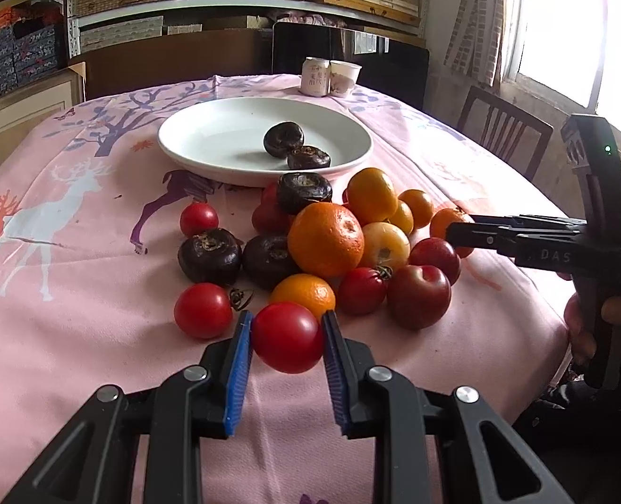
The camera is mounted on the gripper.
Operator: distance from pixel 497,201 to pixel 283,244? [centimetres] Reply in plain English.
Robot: Pixel 497,201 and pixel 283,244 sit about 32 cm from each other.
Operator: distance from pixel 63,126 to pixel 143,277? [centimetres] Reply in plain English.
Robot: Pixel 63,126 and pixel 143,277 sit about 52 cm from each other.
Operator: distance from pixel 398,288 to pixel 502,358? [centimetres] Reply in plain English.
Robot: Pixel 398,288 and pixel 502,358 sit about 9 cm from each other.
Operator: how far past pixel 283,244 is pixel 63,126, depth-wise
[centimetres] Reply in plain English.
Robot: From the camera, pixel 63,126 is more distant than pixel 283,244 by 20 cm.
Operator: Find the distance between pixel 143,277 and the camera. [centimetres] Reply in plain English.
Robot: The distance between the lens and pixel 143,277 is 18 cm.
